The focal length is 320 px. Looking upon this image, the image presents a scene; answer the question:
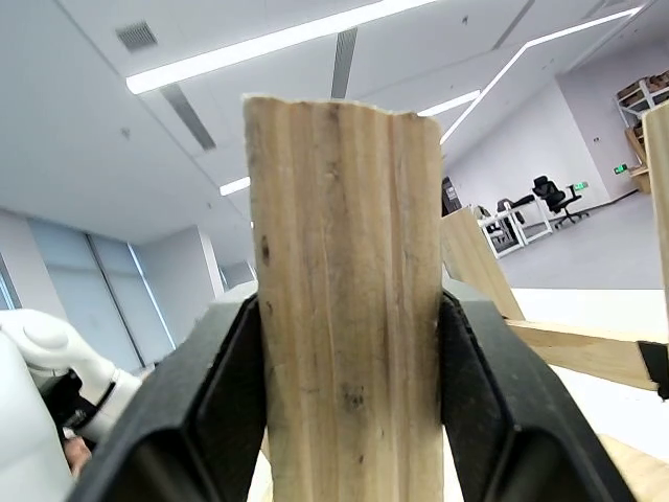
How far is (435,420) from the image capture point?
8.1 centimetres

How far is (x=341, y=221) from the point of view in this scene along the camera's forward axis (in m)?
0.073

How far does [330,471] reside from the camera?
7.9 centimetres

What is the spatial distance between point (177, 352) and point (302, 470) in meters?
0.043

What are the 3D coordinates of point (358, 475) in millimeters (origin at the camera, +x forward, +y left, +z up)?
(80, -3, -52)

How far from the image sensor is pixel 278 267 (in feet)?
0.236

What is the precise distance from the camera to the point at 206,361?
6.0 centimetres

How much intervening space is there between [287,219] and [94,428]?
392mm

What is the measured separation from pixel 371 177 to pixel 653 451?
1.060 ft

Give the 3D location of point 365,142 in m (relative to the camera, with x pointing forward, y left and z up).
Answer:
(0.074, -0.004, 0.029)

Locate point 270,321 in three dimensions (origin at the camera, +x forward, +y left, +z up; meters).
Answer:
(0.074, 0.018, -0.013)

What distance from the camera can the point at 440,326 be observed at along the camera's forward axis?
7.8cm

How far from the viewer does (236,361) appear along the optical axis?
0.065 meters

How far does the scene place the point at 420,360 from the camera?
0.256 feet

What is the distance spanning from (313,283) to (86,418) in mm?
385

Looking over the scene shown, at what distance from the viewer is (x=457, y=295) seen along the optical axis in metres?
0.078

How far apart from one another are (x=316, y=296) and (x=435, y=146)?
4.8 centimetres

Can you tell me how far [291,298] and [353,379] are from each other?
0.98 inches
